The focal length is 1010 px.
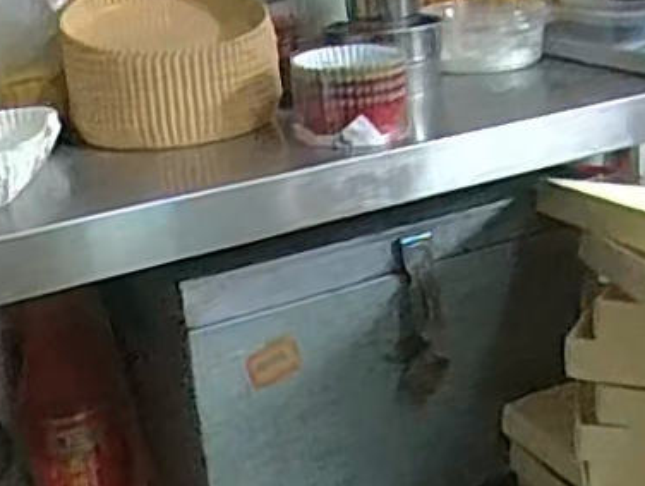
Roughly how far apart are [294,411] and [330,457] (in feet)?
0.18

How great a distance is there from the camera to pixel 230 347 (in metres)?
0.68

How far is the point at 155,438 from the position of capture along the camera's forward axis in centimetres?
80.2

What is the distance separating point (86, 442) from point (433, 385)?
266 millimetres

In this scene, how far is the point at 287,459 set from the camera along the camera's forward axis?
72.4 cm

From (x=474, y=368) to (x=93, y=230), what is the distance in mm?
309

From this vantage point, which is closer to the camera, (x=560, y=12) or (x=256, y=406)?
(x=256, y=406)

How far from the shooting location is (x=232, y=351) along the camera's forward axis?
0.68m

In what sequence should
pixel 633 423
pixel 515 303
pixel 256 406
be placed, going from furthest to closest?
pixel 515 303 > pixel 256 406 > pixel 633 423

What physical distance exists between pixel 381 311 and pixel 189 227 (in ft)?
0.54

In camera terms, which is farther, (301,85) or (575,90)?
(575,90)

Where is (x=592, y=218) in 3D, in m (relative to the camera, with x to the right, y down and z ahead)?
(0.179, -0.016, 0.669)

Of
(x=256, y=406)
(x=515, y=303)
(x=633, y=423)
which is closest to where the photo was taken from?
(x=633, y=423)

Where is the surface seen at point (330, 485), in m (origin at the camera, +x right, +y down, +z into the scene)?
(0.006, 0.178, 0.752)

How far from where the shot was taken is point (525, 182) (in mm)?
749

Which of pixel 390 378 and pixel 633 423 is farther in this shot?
pixel 390 378

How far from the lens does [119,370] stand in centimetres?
79.7

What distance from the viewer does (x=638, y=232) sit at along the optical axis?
24.04 inches

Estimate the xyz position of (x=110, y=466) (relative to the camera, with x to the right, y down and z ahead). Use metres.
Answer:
(-0.167, 0.176, 0.801)

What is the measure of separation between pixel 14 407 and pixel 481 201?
0.39 metres

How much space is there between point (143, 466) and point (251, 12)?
0.36 metres

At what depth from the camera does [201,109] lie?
0.68 m

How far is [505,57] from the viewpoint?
836 mm
